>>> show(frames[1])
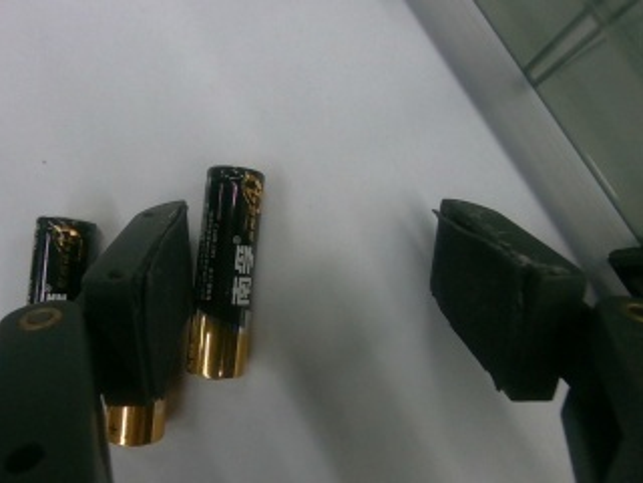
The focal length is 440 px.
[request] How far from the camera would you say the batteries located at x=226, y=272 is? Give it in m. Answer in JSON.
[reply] {"answer_m": 0.099}
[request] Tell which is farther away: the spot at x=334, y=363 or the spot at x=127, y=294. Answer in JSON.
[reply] {"answer": "spot at x=334, y=363"}
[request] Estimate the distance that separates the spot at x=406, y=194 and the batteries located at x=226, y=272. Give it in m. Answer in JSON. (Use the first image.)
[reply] {"answer_m": 0.049}
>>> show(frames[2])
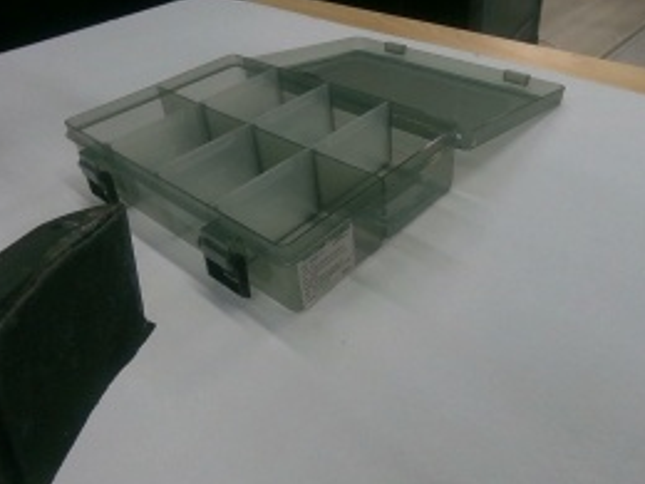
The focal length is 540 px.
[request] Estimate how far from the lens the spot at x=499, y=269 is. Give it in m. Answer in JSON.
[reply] {"answer_m": 0.254}
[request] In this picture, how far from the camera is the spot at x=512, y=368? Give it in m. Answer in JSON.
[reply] {"answer_m": 0.208}
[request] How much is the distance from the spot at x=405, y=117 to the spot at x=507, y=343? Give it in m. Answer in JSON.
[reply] {"answer_m": 0.148}
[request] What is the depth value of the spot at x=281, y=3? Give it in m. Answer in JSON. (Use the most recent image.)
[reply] {"answer_m": 0.710}
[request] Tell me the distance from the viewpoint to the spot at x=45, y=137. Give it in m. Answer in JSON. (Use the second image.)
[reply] {"answer_m": 0.409}
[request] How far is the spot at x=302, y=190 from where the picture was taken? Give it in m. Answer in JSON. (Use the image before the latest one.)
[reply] {"answer_m": 0.112}
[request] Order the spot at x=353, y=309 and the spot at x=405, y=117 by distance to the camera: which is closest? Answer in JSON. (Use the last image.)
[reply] {"answer": "spot at x=353, y=309"}
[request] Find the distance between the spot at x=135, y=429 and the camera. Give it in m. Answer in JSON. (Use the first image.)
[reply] {"answer_m": 0.096}
